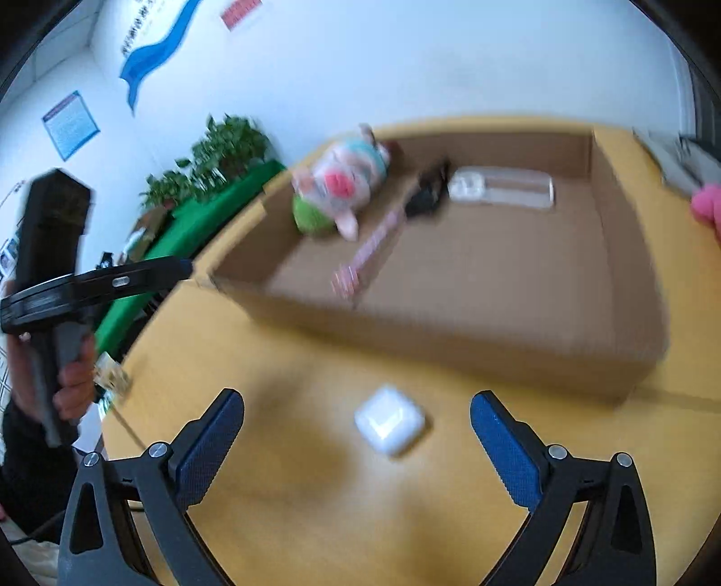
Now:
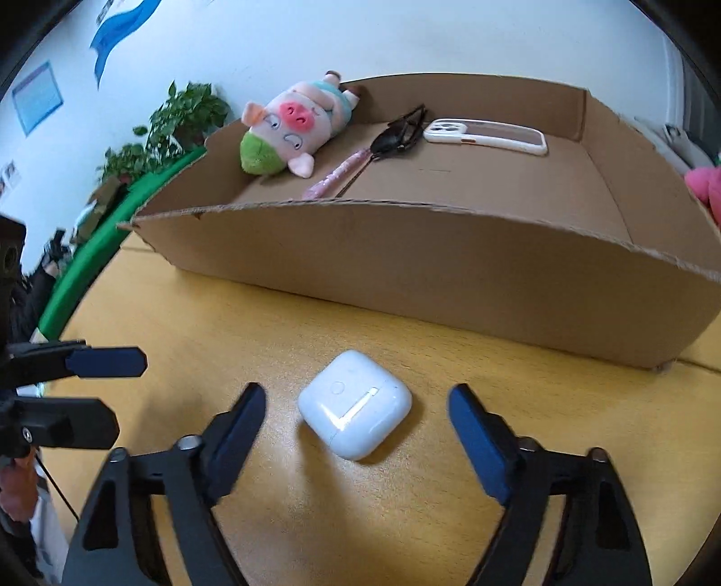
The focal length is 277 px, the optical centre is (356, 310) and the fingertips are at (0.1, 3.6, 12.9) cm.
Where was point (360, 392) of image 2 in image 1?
[394, 414]
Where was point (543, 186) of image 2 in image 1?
[547, 246]
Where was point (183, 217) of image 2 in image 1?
[270, 298]
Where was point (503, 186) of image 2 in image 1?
[510, 249]
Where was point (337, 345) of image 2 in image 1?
[380, 381]
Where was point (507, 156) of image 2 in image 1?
[518, 212]
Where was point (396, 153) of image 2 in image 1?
[426, 215]
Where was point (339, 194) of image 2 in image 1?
[381, 266]
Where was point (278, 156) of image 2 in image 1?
[328, 219]
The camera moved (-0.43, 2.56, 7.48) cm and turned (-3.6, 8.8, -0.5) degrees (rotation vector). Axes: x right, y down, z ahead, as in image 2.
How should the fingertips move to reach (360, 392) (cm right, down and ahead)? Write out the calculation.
In image 1: (394, 414)
Lens distortion: too large to triangulate
Estimated depth ≈ 11.1 cm
Right of the camera = (x − centre x) × depth / focal length = (360 − 356) × 11.1 / 277 = 0.2 cm
Down from the camera = (y − centre y) × depth / focal length = (392 − 310) × 11.1 / 277 = 3.3 cm
From the fingertips = (right, down, depth) − fingertips = (0.2, 3.3, 11.1) − (0.1, 3.6, 12.9) = (0.1, -0.3, -1.8) cm
Between the fingers? yes
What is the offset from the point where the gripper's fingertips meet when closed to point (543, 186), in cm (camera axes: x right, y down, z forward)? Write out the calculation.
In image 1: (547, 246)
Lens distortion: too large to triangulate
Estimated depth ≈ 18.5 cm
Right of the camera ≈ 16.4 cm
Down from the camera ≈ -10.9 cm
From the fingertips = (right, down, depth) − fingertips = (16.4, -10.9, 18.5) − (0.1, 3.6, 12.9) = (16.3, -14.5, 5.6) cm
Between the fingers? no
